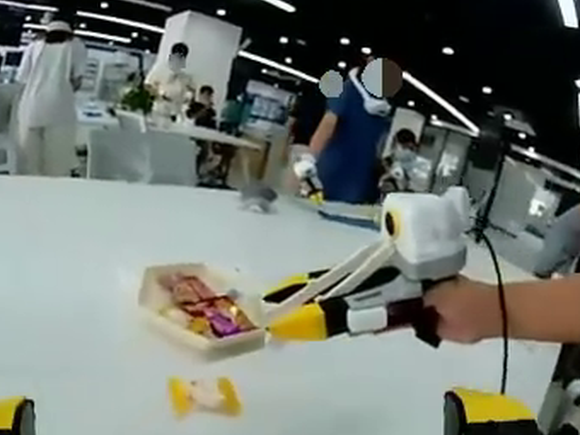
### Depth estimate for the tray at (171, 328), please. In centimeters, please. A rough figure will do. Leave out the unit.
42

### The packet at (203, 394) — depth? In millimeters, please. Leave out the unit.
358

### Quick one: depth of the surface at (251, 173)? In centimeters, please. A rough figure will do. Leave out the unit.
454

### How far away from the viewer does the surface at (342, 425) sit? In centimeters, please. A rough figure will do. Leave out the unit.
38

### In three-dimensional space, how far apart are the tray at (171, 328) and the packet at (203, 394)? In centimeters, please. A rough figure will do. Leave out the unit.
10

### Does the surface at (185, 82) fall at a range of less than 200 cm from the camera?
No

